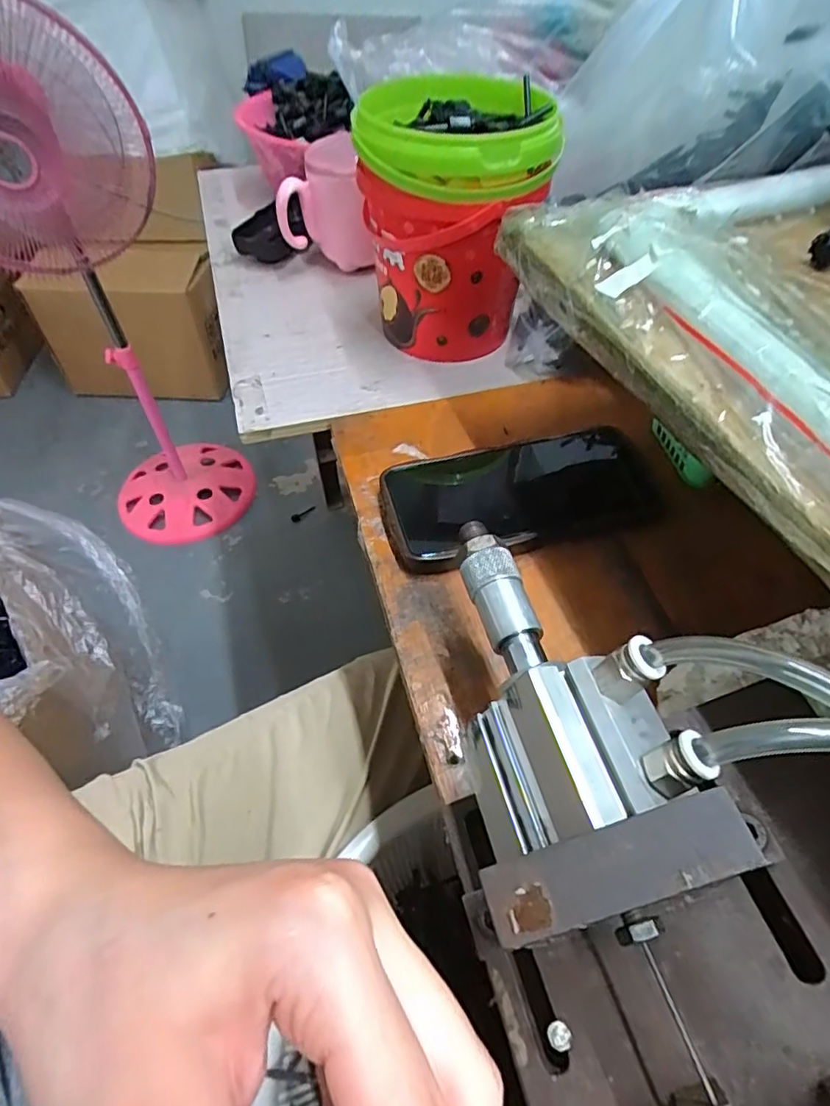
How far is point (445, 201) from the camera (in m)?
0.361
